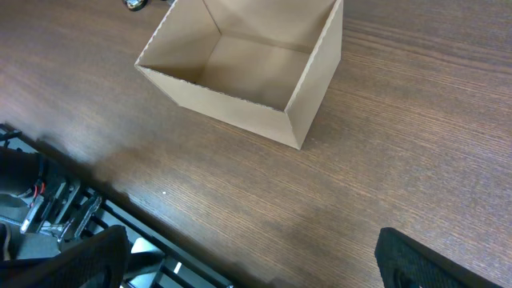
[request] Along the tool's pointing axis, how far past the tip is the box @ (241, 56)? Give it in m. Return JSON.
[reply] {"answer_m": 0.330}
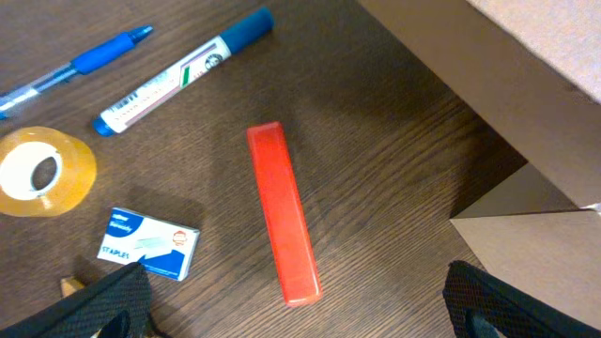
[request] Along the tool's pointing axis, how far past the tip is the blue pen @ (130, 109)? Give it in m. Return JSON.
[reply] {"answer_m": 0.120}
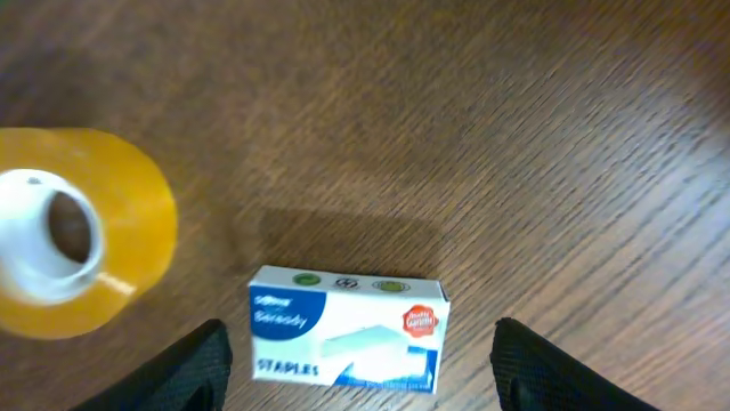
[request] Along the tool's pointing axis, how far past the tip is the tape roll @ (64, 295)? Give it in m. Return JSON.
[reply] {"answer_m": 0.006}
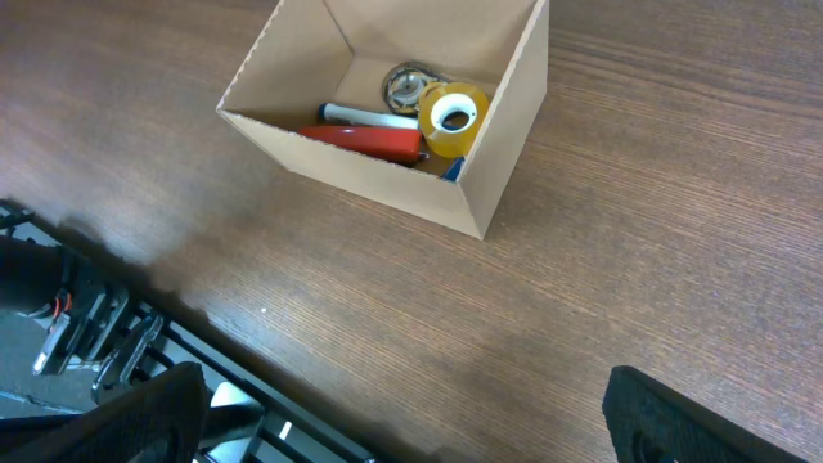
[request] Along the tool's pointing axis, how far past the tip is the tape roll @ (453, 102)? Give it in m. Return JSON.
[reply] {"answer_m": 0.261}
